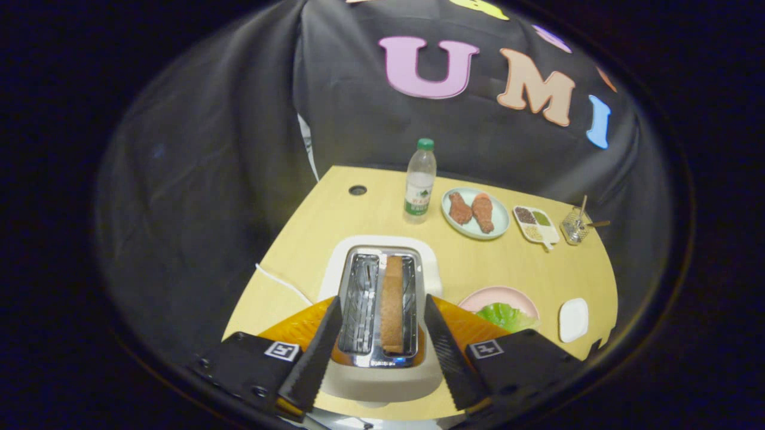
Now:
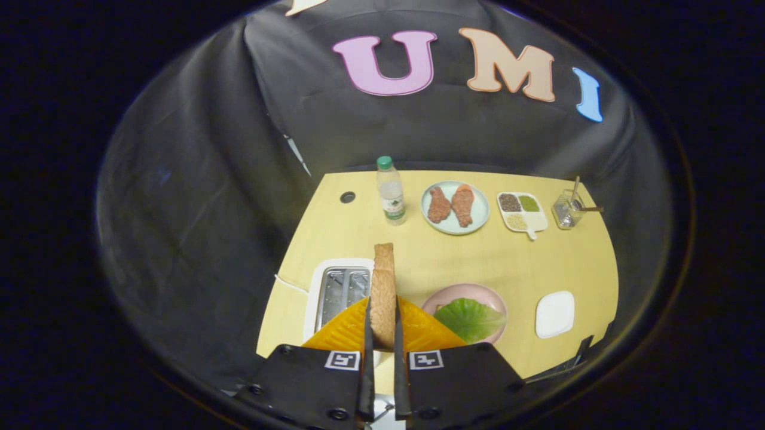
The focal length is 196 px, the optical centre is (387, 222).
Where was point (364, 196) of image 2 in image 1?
[377, 191]
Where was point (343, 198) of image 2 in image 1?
[352, 191]
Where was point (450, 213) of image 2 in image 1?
[471, 218]
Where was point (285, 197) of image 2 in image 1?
[282, 183]
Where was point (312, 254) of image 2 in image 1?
[309, 244]
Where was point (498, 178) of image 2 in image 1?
[510, 193]
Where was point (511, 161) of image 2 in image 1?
[519, 180]
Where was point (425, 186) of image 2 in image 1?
[444, 189]
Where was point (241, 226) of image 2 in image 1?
[226, 201]
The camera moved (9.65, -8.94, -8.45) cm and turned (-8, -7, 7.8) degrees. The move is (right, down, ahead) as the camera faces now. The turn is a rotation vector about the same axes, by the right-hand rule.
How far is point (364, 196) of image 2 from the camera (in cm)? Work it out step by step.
In image 1: (377, 191)
Lens distortion: small
Corrected for the turn = (377, 191) rotated by (8, 7, -7.8) degrees = (395, 162)
Shift in y = 162 - 196 = -34 px
Pixels from centre = 162 - 222 = -60 px
Depth = (focal length × move down - pixels from centre × move ahead) / shift = (196 × (-8.94) - (-60) × (-8.45)) / (-34) = (-1752.24 - 507) / (-34) = -2259.24 / (-34) = 66.4 cm
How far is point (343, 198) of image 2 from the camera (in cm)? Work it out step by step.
In image 1: (352, 191)
Lens distortion: small
Corrected for the turn = (352, 191) rotated by (8, 7, -7.8) degrees = (370, 166)
Shift in y = 166 - 198 = -32 px
Pixels from centre = 166 - 222 = -56 px
Depth = (focal length × move down - pixels from centre × move ahead) / shift = (196 × (-8.94) - (-56) × (-8.45)) / (-32) = (-1752.24 - 473.2) / (-32) = -2225.44 / (-32) = 69.5 cm
